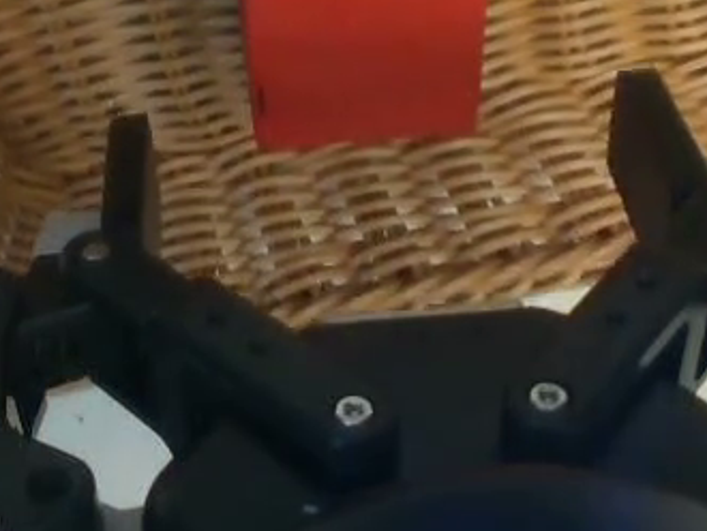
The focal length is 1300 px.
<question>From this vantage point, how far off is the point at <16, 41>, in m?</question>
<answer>0.320</answer>
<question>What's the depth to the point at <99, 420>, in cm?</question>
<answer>42.4</answer>
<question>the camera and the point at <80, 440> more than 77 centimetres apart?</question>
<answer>No</answer>
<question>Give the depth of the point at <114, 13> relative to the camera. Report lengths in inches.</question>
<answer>12.6</answer>
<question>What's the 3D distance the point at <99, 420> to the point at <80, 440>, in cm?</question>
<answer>1.1</answer>
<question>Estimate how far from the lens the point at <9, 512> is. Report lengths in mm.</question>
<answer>139</answer>
